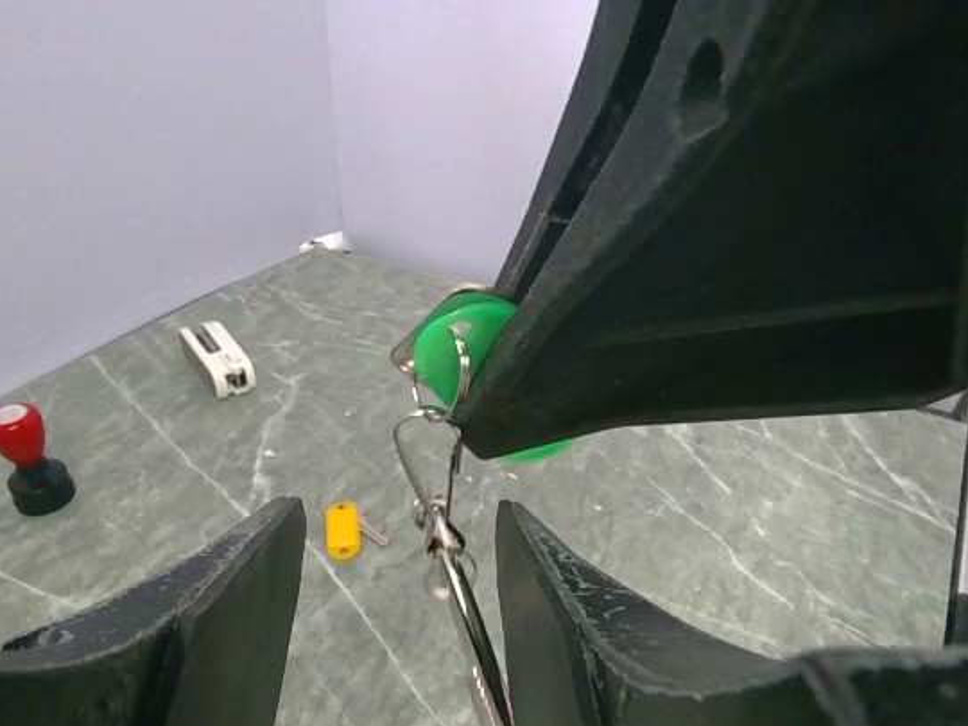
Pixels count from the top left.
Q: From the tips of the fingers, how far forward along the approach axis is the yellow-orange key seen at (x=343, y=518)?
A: 7.1in
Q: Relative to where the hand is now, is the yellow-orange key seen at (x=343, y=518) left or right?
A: Left
